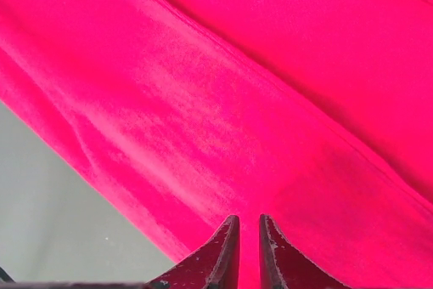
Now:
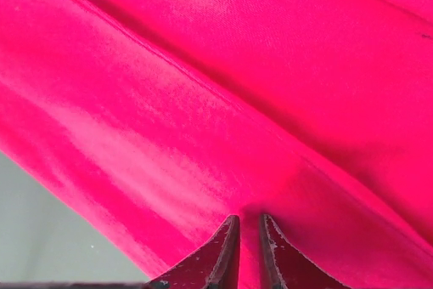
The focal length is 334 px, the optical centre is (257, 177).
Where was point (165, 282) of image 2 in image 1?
on the gripper
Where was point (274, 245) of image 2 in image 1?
on the gripper
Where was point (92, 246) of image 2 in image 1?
[106, 236]
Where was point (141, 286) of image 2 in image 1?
on the gripper
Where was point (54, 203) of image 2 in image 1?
[69, 193]
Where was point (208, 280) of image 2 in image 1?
on the gripper
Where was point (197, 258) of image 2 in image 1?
on the gripper
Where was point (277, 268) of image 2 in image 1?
on the gripper
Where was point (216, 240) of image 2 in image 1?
on the gripper
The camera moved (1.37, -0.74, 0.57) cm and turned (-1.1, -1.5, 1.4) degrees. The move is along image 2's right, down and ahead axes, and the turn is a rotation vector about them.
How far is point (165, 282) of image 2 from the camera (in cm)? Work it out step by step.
Same point in image 1: it moves with the camera, so can't triangulate
Depth by eye ≈ 7.7 cm
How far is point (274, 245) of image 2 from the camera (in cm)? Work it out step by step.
Same point in image 1: it moves with the camera, so can't triangulate
Depth by eye ≈ 10.6 cm
